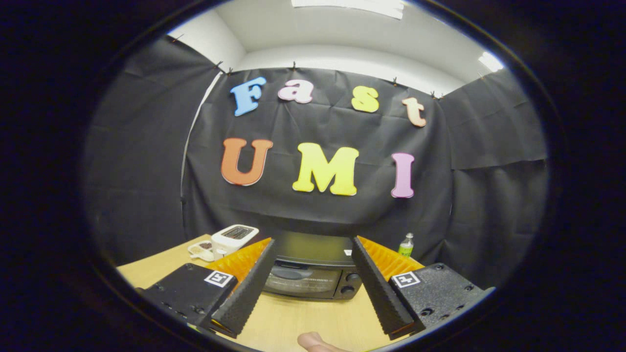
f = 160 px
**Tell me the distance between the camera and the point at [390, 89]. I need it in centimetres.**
99.5 cm.

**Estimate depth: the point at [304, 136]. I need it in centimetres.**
89.4 cm.

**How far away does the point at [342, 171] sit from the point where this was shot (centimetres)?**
86.5 cm.

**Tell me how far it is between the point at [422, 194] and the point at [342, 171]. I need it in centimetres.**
54.7 cm.

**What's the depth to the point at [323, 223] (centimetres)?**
80.6 cm.

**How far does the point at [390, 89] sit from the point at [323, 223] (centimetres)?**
126.9 cm.

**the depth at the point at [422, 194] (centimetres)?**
85.0 cm.

